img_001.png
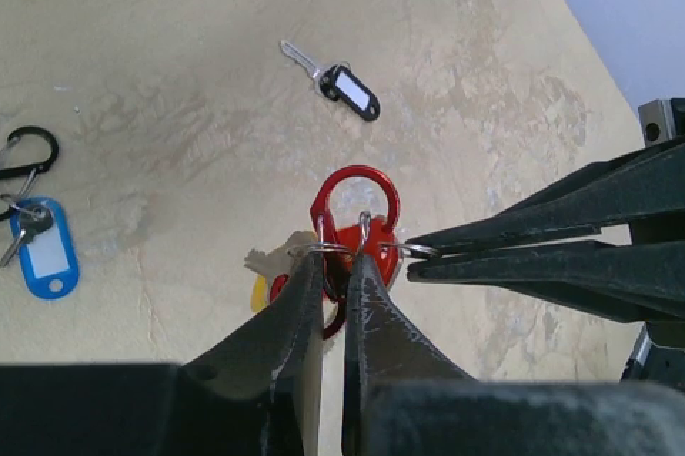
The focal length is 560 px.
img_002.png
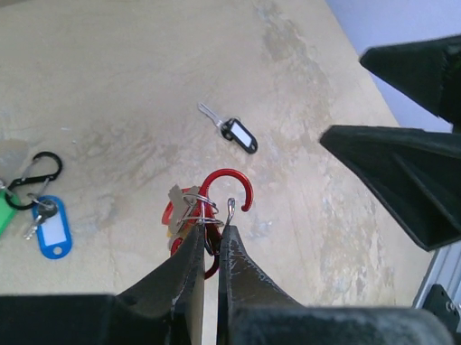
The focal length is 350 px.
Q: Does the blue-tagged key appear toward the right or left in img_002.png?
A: Left.
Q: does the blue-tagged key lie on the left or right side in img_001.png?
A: Left.
